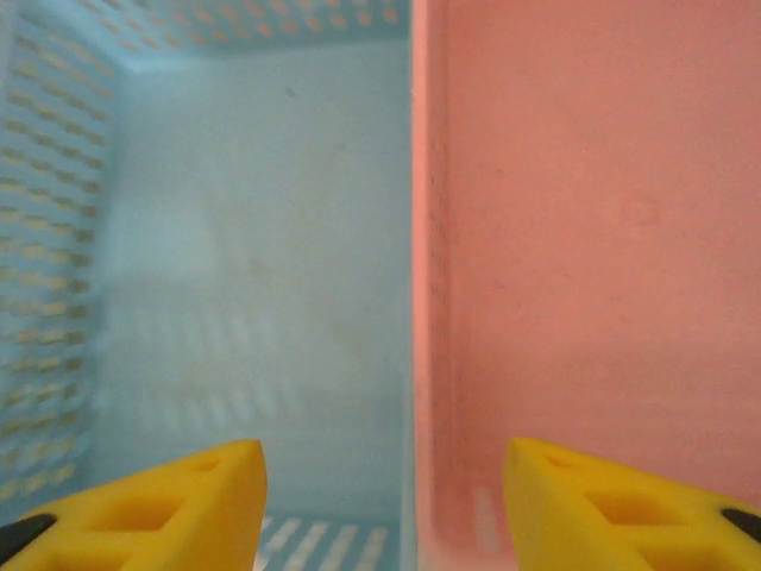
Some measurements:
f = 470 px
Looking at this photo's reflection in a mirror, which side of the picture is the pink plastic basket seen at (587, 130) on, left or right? left
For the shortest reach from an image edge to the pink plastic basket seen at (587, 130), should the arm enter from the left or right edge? right
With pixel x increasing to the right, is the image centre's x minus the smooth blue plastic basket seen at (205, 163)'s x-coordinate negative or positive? positive
